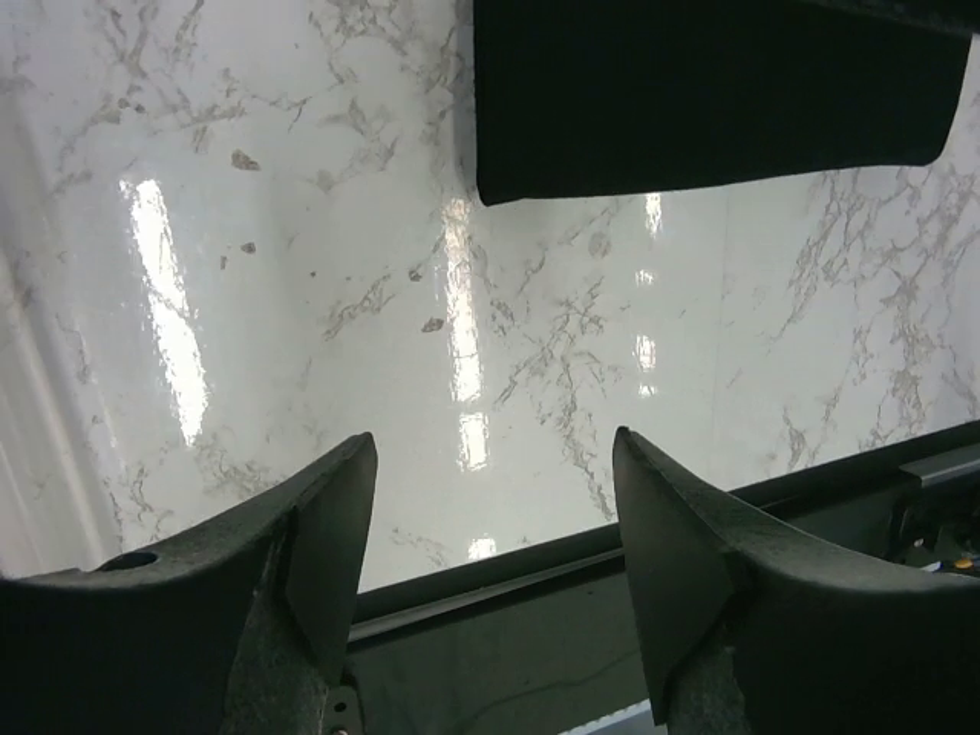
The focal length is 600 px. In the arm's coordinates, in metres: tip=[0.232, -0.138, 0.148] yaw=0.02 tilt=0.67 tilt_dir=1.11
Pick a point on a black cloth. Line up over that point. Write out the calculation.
Black cloth: pixel (607, 95)
Where the gripper would land: (388, 327)
Error right in the picture ~ 0.095 m
Error up in the picture ~ 0.100 m
Picture right, in the arm's axes = (cos(yaw), sin(yaw)) = (cos(0.02), sin(0.02)) = (1.000, 0.020)
Picture up, in the arm's axes = (-sin(yaw), cos(yaw)) = (-0.020, 1.000)
Move = error right * picture right + error up * picture up = 0.095 * (1.000, 0.020) + 0.100 * (-0.020, 1.000) = (0.093, 0.102) m
Target = tip + move = (0.232, -0.138) + (0.093, 0.102) = (0.325, -0.036) m
Length of the move = sqrt(0.093**2 + 0.102**2) = 0.138 m
Lined up to begin with (within 0.02 m)? 0.138 >= 0.02, so no
